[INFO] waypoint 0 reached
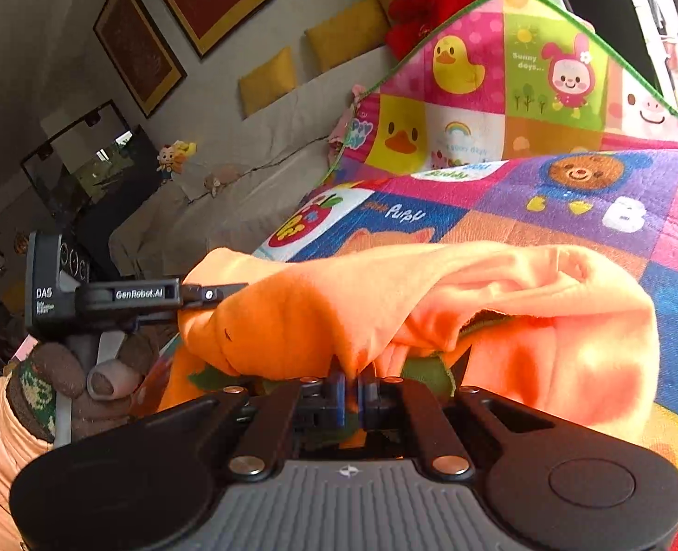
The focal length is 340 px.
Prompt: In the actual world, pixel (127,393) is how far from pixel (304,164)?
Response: Around 1.071 m

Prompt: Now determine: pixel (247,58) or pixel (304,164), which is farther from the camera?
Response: Pixel (247,58)

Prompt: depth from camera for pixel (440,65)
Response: Around 0.571 m

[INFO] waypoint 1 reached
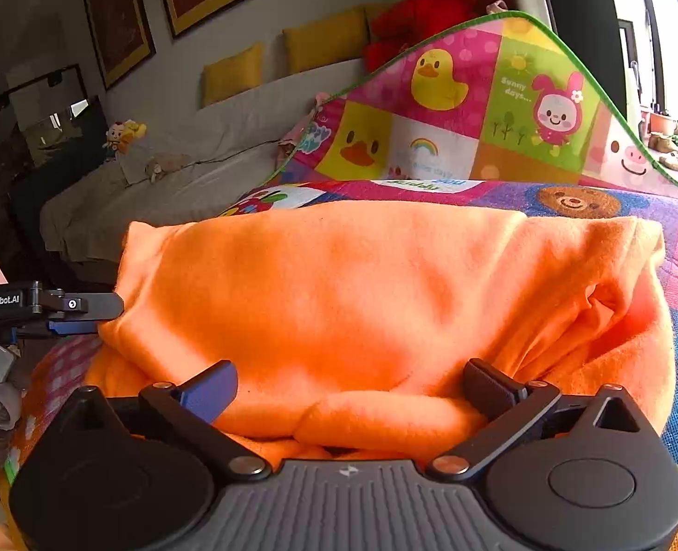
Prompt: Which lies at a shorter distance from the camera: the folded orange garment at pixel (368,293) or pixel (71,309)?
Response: The folded orange garment at pixel (368,293)

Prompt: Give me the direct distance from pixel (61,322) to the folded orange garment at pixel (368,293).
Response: Around 0.190 m

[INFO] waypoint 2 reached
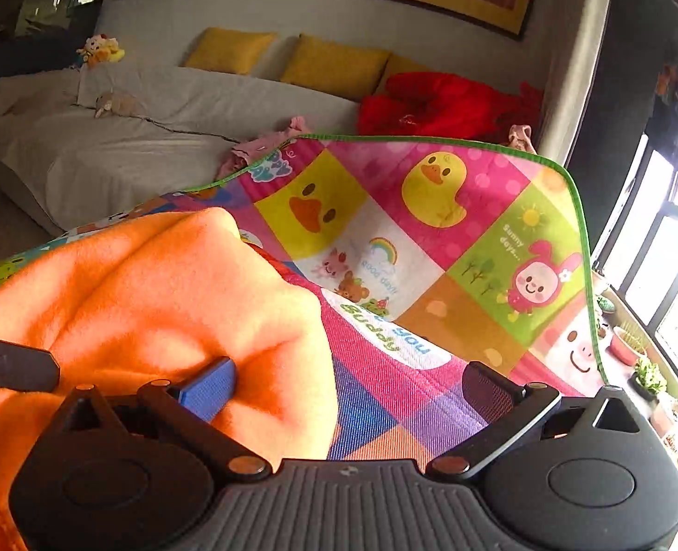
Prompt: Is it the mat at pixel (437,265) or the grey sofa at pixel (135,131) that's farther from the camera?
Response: The grey sofa

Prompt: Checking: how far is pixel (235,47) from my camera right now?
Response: Around 1.274 m

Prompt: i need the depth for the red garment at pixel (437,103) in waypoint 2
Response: Around 0.904 m

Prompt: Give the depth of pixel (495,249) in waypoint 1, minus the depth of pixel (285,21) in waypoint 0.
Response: -1.254 m

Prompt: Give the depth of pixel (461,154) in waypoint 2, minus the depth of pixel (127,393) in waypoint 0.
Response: 0.281 m

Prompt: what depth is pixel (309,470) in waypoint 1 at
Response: Around 0.054 m

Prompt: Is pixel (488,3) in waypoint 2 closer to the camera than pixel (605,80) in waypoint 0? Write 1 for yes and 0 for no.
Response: 0

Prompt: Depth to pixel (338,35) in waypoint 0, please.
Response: Around 1.264 m

